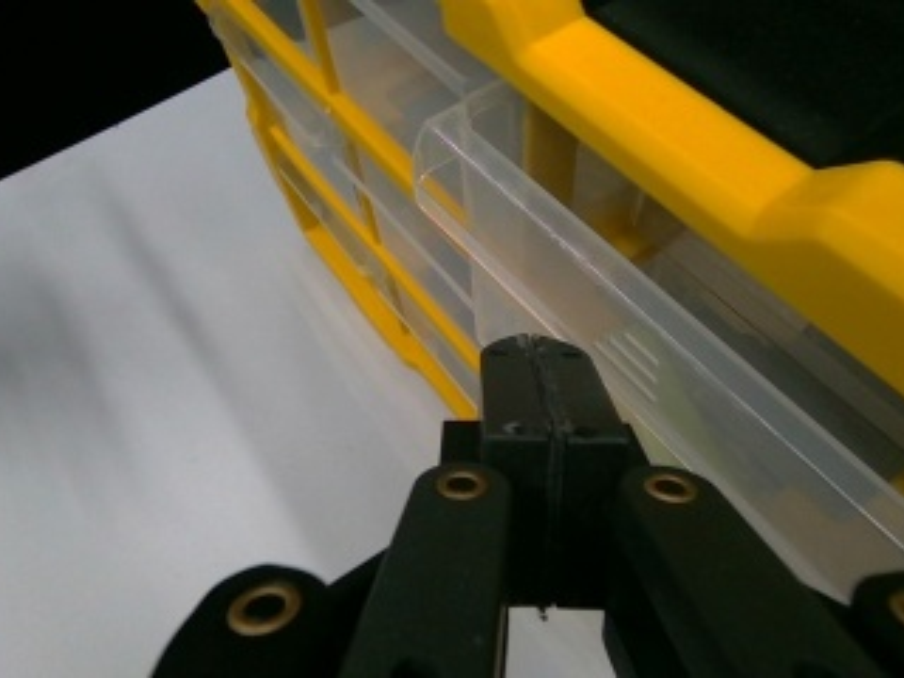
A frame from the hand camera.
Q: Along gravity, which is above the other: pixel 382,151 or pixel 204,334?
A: pixel 382,151
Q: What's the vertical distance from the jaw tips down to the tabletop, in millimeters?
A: 276 millimeters
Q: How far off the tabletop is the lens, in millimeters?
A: 378 millimeters
